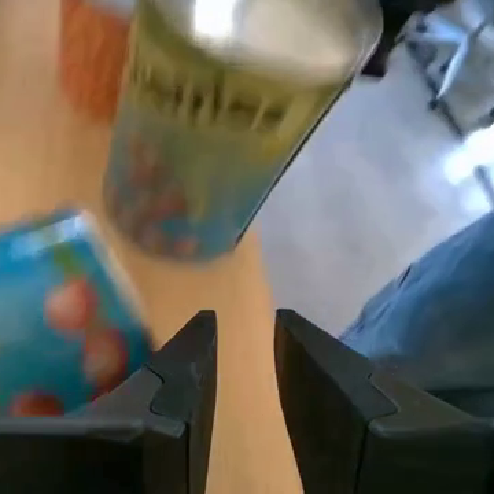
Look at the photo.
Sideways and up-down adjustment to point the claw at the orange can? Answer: 6cm left and 8cm up
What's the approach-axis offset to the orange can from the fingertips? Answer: Approximately 11cm
